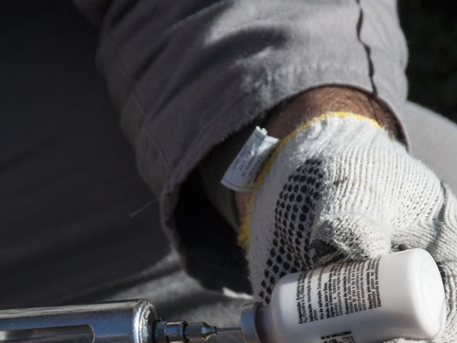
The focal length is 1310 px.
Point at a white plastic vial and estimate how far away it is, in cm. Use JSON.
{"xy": [349, 305], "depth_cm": 48.7}
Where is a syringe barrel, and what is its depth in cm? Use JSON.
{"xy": [53, 340], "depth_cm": 52.1}
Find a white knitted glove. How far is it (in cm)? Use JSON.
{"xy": [366, 221], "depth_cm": 50.0}
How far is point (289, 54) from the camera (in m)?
0.577
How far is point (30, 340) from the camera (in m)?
0.524
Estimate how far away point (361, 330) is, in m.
0.492
